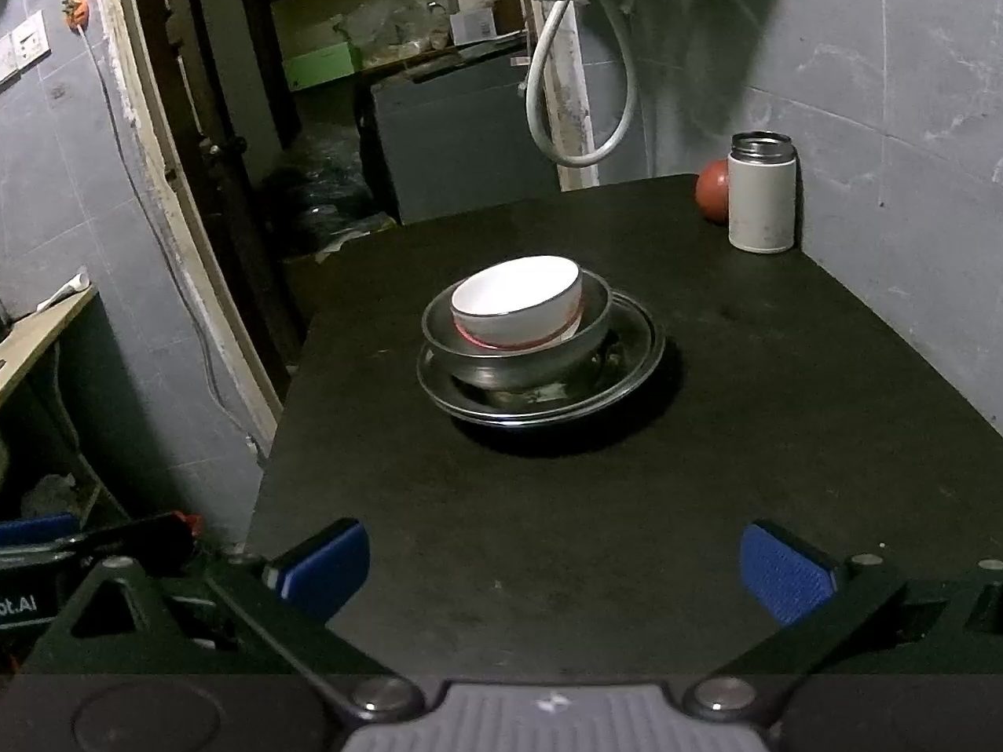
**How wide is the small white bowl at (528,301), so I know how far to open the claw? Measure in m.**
Around 0.082 m, I'd say.

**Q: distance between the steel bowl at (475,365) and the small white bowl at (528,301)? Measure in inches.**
About 2.0 in.

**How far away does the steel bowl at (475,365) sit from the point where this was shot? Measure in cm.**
It's roughly 35.3 cm from the lens.

